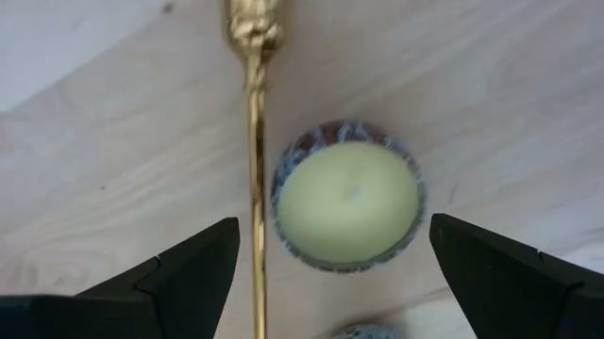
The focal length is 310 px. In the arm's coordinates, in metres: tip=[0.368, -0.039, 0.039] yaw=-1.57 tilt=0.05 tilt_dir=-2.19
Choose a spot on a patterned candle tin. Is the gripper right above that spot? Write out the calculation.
Patterned candle tin: pixel (348, 203)
Where the gripper would land: (329, 212)
Error right in the image ≈ 0.008 m
Error up in the image ≈ 0.003 m
Image right, in the arm's axes = (cos(yaw), sin(yaw)) = (cos(-1.57), sin(-1.57)) = (0.001, -1.000)
Image up, in the arm's axes = (-sin(yaw), cos(yaw)) = (1.000, 0.001)
Move = error right × image right + error up × image up = 0.008 × (0.001, -1.000) + 0.003 × (1.000, 0.001) = (0.003, -0.008) m
Target = tip + move = (0.368, -0.039) + (0.003, -0.008) = (0.371, -0.047) m
Length of the move = √(0.003² + (-0.008)²) = 0.009 m
Lined up (within 0.02 m)? 0.009 < 0.02, so yes
